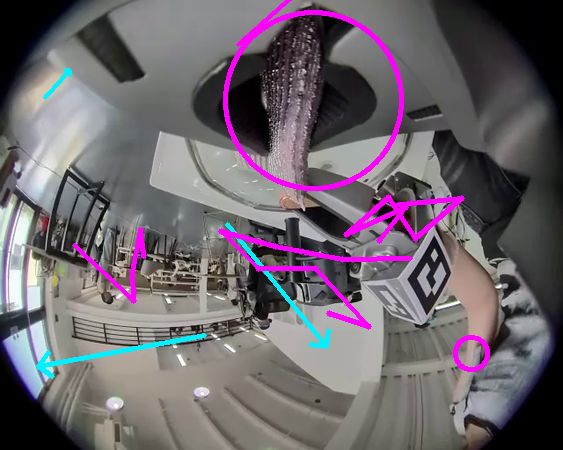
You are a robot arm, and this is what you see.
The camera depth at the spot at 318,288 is 1.40 m.
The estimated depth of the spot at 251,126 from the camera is 0.07 m.
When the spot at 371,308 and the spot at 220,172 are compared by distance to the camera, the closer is the spot at 220,172.
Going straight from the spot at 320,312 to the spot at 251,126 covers 3.25 m.
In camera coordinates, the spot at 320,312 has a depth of 2.46 m.
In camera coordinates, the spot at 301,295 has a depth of 1.56 m.
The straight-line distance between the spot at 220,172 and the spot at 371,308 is 2.02 m.
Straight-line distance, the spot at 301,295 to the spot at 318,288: 0.28 m.
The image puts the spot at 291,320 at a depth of 2.66 m.
